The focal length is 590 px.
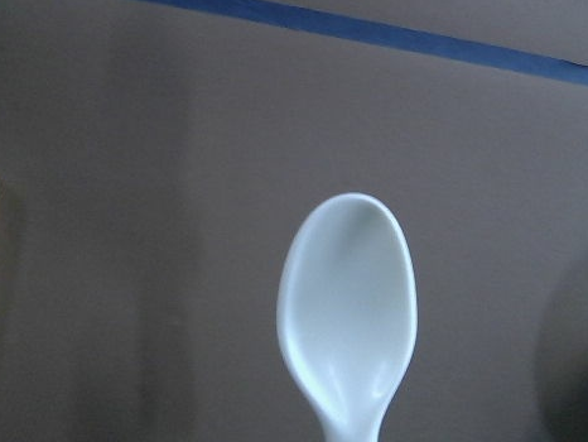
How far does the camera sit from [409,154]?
25.1cm

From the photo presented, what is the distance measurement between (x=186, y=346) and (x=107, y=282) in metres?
0.041

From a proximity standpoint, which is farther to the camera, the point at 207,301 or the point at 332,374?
the point at 207,301

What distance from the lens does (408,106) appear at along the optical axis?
250 mm

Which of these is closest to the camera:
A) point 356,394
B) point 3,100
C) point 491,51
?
point 356,394

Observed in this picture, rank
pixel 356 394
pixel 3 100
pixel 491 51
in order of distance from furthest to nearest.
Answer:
pixel 491 51 → pixel 3 100 → pixel 356 394

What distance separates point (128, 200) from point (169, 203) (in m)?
0.016

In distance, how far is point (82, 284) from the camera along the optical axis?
9.26 inches

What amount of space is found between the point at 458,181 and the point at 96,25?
0.538 feet

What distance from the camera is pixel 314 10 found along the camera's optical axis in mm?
244

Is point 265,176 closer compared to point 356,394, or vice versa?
point 356,394

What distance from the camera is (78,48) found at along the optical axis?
0.769 feet

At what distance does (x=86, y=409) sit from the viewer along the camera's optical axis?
235 mm

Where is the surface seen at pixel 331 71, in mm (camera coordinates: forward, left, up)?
(245, -16, 63)

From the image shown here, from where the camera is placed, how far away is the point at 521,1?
0.253m

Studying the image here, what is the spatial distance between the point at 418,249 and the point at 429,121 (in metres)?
0.056

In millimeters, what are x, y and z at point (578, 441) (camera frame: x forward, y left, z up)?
(265, -129, -100)

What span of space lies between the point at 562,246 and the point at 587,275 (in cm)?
1.8

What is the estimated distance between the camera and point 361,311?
0.508 feet

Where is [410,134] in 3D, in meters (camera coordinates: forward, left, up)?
(0.251, -0.050, 0.037)

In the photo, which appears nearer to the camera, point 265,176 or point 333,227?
point 333,227

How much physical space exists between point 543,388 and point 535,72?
14.1 centimetres

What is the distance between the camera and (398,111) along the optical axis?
25.0 cm
